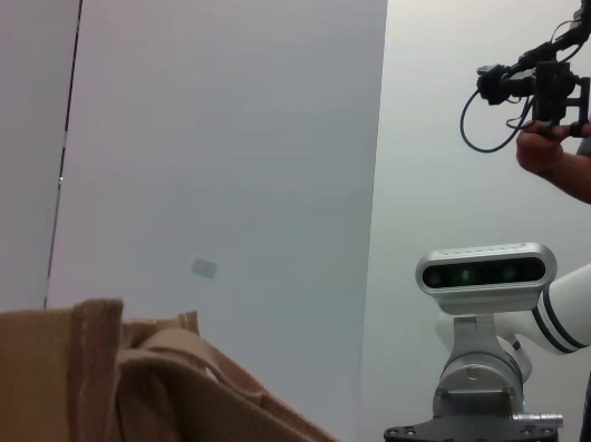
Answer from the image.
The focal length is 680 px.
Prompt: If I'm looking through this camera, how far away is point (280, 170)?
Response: 87 cm.

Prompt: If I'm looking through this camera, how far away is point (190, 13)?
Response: 91 cm.

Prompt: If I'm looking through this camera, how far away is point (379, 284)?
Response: 194 cm.

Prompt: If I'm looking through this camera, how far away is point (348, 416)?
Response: 83 cm.

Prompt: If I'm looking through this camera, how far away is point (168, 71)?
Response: 91 cm.

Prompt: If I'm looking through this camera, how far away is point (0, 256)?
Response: 83 cm.

